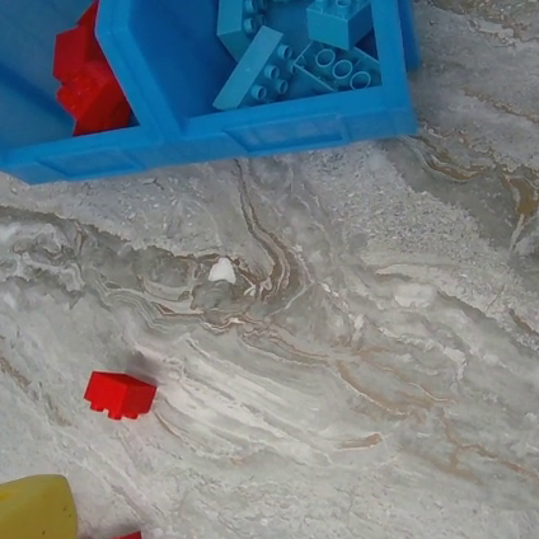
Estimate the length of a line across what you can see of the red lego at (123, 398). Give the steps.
True size ≈ 4.3 cm
Endpoints: (87, 385), (149, 407)
Size in the image = sqrt((149 - 87)^2 + (407 - 385)^2) = 66 px
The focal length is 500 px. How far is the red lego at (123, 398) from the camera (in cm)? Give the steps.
Depth = focal length * true size / size in the image = 500 * 4.3 / 66 = 32.6 cm
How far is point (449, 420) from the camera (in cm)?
27.9
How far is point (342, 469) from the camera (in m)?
0.293
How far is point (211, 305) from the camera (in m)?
0.344
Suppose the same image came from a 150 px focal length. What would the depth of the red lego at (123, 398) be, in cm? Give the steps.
Depth = focal length * true size / size in the image = 150 * 4.3 / 66 = 9.8 cm
